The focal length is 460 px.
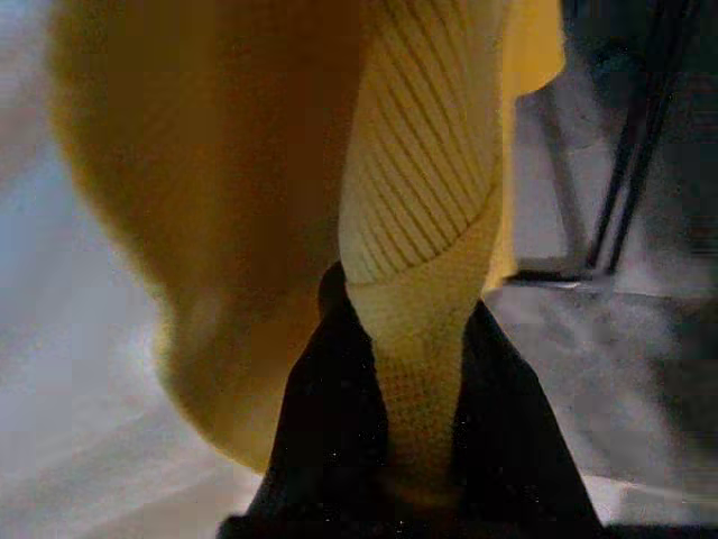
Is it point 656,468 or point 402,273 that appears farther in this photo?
point 656,468

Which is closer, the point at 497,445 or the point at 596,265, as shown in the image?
the point at 497,445

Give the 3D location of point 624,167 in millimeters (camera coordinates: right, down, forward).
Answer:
(345, -122, 576)

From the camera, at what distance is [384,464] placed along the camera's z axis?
0.058 metres

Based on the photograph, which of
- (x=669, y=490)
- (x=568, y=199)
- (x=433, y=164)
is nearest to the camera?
(x=433, y=164)

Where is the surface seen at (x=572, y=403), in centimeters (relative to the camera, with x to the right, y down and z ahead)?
(32.6, 21.0, 67.3)

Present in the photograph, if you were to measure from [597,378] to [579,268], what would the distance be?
0.576ft

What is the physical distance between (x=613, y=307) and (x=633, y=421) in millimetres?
174

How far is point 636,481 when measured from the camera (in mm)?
616

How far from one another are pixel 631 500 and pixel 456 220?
73.8cm

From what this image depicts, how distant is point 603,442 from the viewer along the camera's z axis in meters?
0.644

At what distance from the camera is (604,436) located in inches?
25.46

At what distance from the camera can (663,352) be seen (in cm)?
67.6

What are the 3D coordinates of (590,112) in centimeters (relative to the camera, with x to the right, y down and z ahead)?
(45.4, -29.0, 86.7)

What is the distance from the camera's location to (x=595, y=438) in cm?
64.8

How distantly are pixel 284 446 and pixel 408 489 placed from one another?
0.017 meters

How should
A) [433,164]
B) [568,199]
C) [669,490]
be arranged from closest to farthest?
[433,164]
[669,490]
[568,199]

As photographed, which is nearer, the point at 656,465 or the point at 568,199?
the point at 656,465

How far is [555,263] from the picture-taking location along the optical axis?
2.479 ft

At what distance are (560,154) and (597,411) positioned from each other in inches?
18.13

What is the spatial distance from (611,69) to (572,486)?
1047mm

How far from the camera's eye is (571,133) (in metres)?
0.858

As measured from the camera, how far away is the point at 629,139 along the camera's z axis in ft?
1.802
